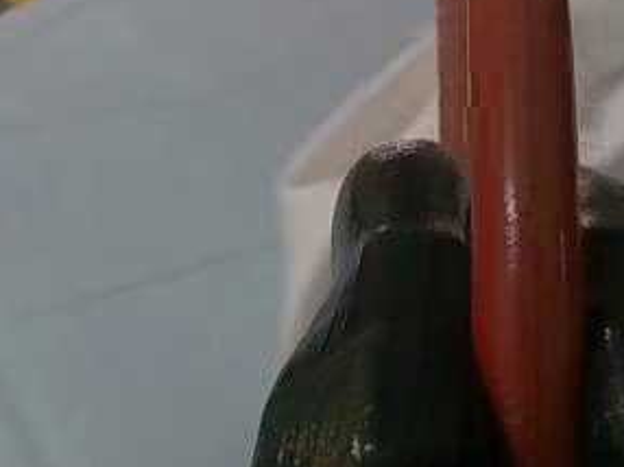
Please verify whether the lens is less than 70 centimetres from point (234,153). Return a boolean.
true
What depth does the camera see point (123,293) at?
25.0 centimetres
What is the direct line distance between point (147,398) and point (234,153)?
11.4 centimetres
